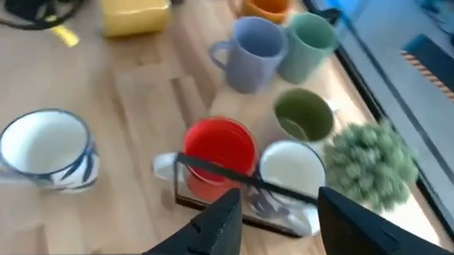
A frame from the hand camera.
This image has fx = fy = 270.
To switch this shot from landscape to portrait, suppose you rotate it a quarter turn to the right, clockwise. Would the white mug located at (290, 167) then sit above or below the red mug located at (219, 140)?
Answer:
below
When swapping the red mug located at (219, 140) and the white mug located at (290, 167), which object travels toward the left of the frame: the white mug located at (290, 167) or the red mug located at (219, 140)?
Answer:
the white mug
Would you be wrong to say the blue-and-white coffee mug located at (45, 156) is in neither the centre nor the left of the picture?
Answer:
yes
